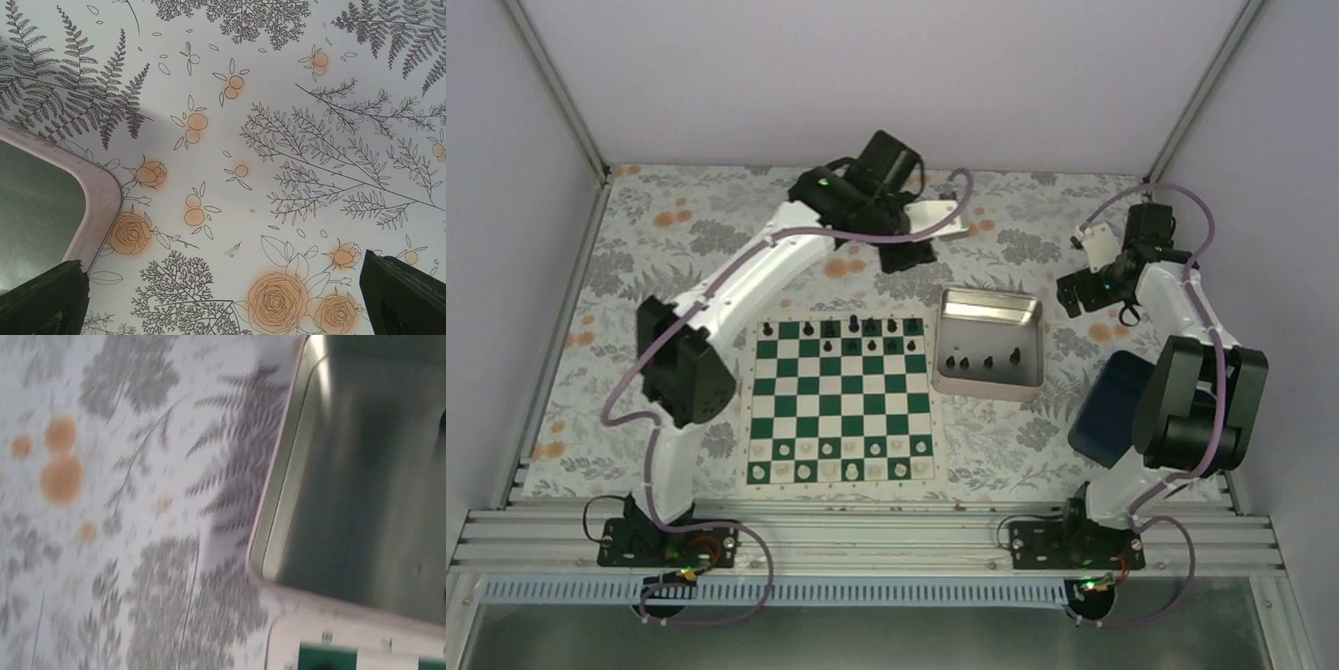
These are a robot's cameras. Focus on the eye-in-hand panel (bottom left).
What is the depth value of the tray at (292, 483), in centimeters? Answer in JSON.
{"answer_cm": 33.7}
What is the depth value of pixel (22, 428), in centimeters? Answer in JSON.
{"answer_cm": 42.0}
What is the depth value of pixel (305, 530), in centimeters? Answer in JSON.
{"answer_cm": 32.6}
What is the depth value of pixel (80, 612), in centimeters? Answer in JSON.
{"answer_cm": 35.7}
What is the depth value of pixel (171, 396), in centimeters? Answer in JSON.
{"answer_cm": 38.7}
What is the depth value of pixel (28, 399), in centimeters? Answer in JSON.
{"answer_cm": 42.7}
